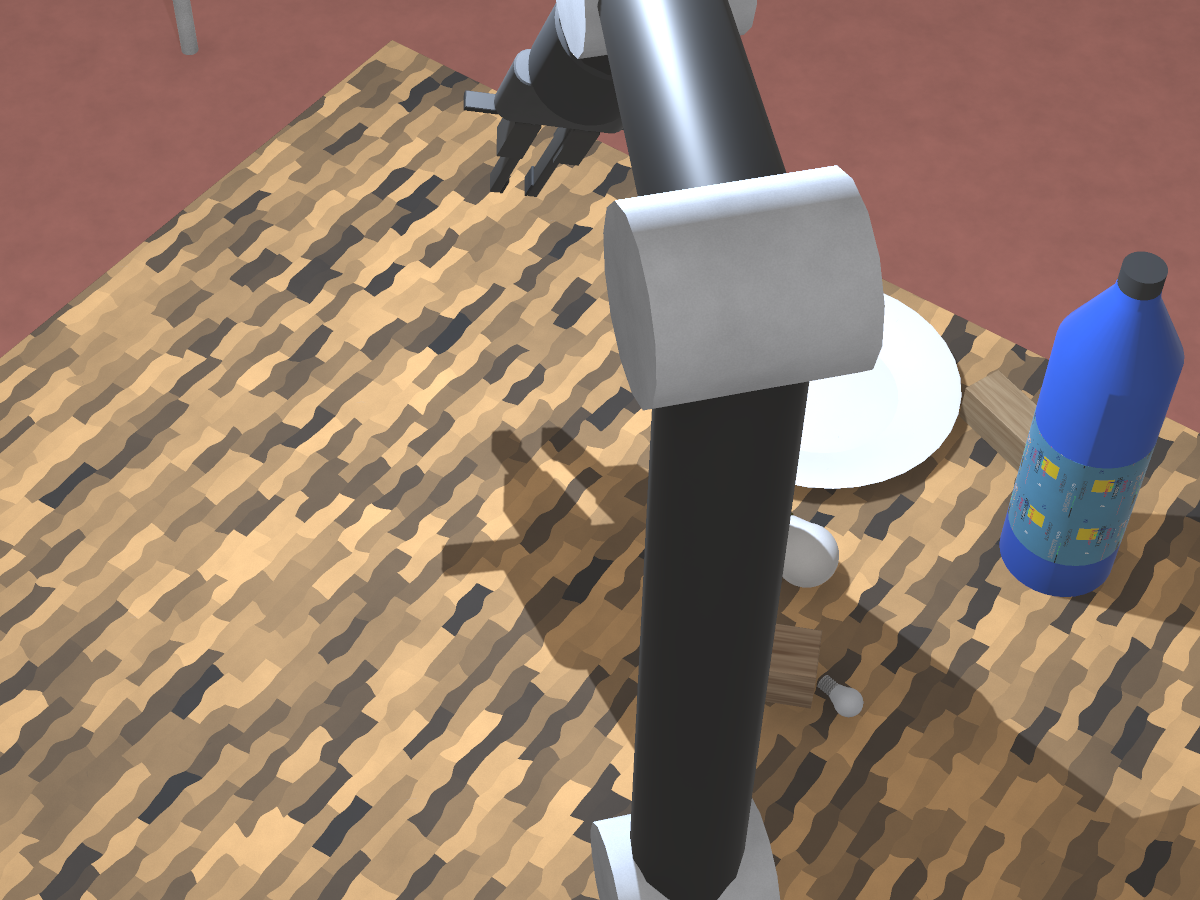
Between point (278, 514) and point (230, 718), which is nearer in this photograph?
point (230, 718)

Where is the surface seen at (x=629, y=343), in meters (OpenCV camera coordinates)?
(0.012, -0.045, 0.849)

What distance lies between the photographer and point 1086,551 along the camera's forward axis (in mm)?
1509

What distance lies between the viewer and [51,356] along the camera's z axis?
1694 millimetres

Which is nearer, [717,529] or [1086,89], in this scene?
[717,529]

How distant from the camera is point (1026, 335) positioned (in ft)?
9.912

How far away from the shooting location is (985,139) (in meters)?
3.300

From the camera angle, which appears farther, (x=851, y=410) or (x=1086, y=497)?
(x=851, y=410)

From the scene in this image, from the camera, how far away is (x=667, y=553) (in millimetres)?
944

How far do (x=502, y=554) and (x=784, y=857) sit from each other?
0.329 meters

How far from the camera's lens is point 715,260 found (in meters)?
0.800

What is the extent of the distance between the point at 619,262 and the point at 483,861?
26.48 inches

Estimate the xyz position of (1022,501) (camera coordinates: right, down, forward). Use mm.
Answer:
(314, 38, 1512)

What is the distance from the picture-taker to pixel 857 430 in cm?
165.1

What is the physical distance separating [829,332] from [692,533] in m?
0.145

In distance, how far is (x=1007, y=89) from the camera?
3381mm

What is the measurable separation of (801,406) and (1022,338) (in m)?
2.210
